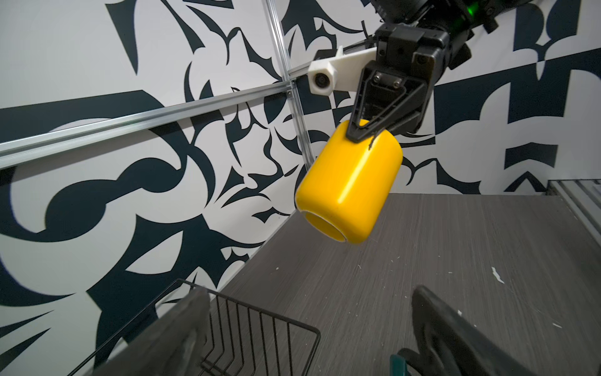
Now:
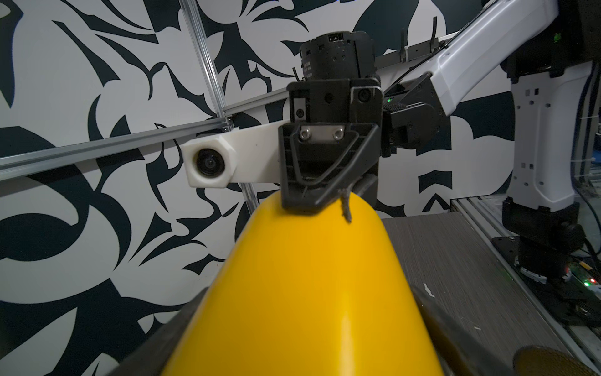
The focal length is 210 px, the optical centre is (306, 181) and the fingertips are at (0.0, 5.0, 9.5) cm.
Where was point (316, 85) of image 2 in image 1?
[393, 39]
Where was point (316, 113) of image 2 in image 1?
[390, 59]
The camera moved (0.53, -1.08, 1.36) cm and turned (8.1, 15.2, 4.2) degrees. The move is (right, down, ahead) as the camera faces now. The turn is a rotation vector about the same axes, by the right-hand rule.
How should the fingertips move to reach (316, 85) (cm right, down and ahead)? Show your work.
Match in image 1: (393, 39)
Lens distortion: small
Without the rotation = (393, 39) rotated by (-8.1, -15.2, -4.2) degrees = (321, 82)
Disparity in x = 321 - 316 = 5 px, too small to triangulate
Depth by eye: about 14.8 cm
Right of the camera: about 0.7 cm
Down from the camera: about -6.3 cm
From the fingertips = (right, down, depth) - fingertips = (0.7, -6.3, 14.8) - (0.0, 5.0, 9.5) = (0.7, -11.3, 5.3) cm
Between the fingers? no
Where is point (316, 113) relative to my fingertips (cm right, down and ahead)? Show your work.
Match in image 1: (390, 59)
Lens distortion: small, but non-square pixels can throw off triangulation
Depth by eye: about 15.1 cm
Right of the camera: about 0.7 cm
Down from the camera: about -4.6 cm
From the fingertips = (right, down, depth) - fingertips = (0.7, -4.6, 15.1) - (0.0, 5.0, 9.5) = (0.7, -9.6, 5.6) cm
Between the fingers? no
